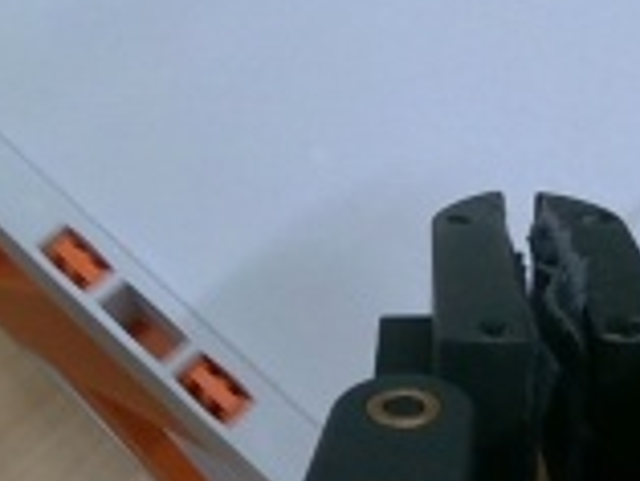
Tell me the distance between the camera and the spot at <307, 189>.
13.2 cm
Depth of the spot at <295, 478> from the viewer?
10.9 cm
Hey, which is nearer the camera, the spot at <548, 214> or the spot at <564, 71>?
the spot at <548, 214>
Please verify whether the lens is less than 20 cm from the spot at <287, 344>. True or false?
true
